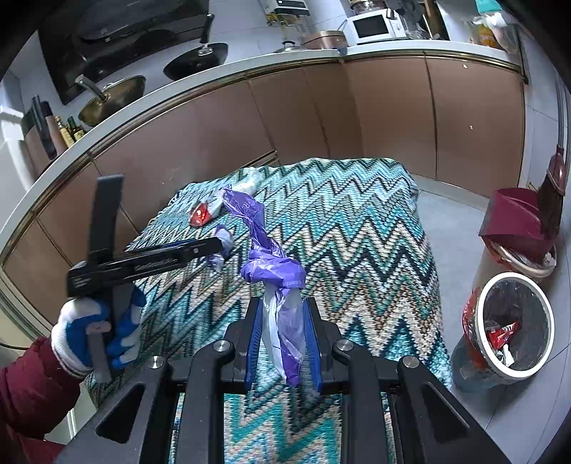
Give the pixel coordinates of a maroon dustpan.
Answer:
(514, 217)

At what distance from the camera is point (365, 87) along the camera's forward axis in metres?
0.837

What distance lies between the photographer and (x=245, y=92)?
0.618 m

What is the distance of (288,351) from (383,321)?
10.2cm

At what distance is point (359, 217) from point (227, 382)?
0.255 m

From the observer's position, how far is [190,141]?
582 millimetres

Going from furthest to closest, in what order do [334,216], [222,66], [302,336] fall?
[222,66] > [334,216] > [302,336]

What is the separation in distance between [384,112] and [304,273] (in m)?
1.141

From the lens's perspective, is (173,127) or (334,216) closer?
(334,216)

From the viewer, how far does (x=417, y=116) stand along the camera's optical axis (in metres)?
0.747

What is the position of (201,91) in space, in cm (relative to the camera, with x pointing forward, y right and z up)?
(52.4, -25.5, 49.5)

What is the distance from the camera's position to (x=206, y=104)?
1.828 feet

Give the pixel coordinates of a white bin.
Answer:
(514, 324)

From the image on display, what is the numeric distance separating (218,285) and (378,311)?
0.190 metres

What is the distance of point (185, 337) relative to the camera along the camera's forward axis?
0.720 feet

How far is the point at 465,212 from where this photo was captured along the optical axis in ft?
2.584

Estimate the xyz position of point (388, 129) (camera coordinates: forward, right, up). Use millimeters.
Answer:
(921, 550, 621)

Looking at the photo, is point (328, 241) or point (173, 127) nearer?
point (328, 241)

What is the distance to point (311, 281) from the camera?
22.6 cm

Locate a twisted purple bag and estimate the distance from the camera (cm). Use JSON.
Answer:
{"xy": [274, 271], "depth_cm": 12.2}
